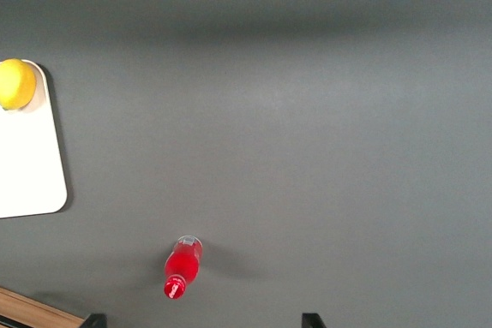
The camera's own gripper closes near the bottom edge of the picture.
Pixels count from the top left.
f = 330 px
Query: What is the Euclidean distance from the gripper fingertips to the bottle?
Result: 356 mm.
